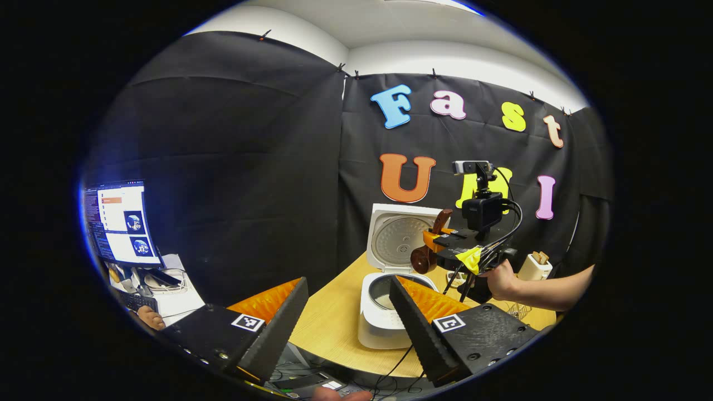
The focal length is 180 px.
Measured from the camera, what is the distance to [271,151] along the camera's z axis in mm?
695

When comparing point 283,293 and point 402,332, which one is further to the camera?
point 402,332

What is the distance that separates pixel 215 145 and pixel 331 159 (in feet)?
2.015

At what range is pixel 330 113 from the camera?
897mm

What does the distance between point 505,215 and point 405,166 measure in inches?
25.48

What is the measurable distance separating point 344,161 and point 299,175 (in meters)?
0.303

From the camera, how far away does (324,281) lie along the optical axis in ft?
3.342

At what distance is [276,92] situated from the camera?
0.621 metres

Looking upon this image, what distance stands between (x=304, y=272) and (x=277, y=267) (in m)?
0.185

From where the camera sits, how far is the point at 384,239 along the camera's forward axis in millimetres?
485

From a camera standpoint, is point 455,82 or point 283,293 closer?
point 283,293

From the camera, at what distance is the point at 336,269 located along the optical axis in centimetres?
107.8

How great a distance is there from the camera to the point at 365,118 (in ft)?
3.145

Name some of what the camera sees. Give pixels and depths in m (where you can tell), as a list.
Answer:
- chopstick holder (533, 266)
- table (328, 328): 0.358 m
- wooden spoon (425, 252)
- open rice cooker (384, 312): 0.297 m

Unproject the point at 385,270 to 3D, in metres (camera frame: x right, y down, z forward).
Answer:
(0.094, 0.247, 0.522)

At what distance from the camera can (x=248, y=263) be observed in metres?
0.662

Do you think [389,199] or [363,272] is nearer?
[363,272]

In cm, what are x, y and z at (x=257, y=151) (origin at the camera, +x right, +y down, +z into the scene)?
(-41.6, -24.8, 64.5)
